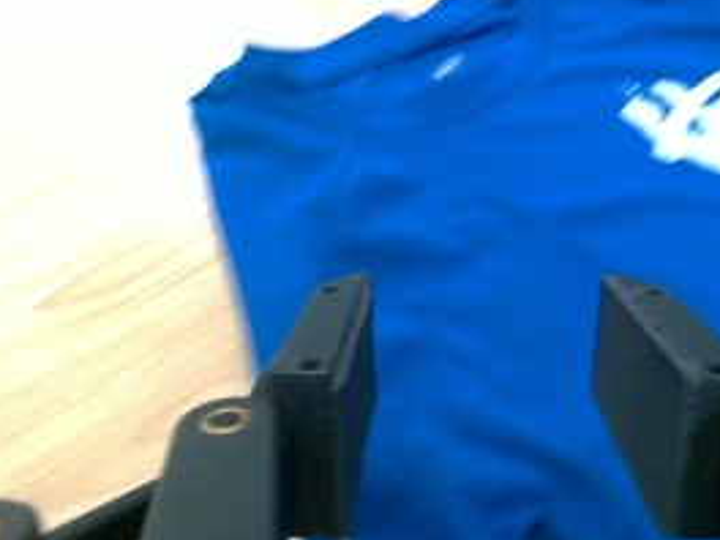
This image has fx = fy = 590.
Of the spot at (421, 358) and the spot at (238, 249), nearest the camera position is the spot at (421, 358).
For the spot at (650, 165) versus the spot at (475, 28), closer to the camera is the spot at (650, 165).
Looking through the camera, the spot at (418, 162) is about 206 millimeters away.
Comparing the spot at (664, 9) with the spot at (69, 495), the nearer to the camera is the spot at (69, 495).
